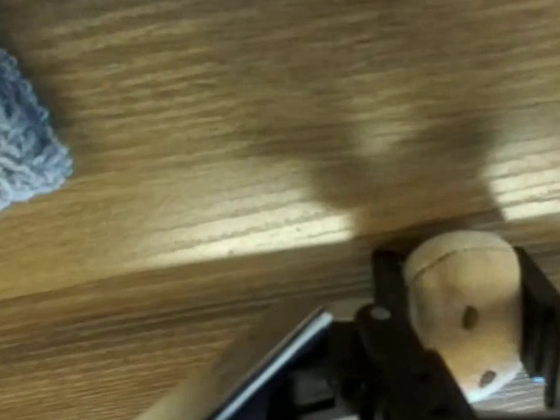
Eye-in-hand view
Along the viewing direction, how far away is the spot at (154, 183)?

151 mm

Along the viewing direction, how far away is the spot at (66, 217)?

157 mm

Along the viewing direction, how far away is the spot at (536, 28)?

126 mm

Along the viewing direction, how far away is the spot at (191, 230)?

160 mm

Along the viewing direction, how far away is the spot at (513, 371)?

141 mm

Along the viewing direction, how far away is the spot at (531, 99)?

136 mm

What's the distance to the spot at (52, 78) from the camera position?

134 mm

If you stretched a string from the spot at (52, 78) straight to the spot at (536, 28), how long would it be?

110 mm

